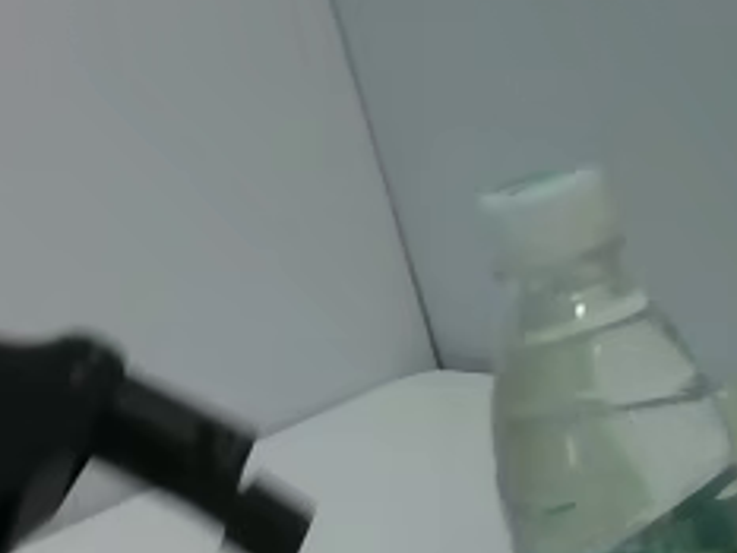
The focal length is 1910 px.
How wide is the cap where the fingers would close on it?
0.028 m
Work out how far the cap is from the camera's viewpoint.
0.448 m
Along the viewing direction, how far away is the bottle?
0.451 m
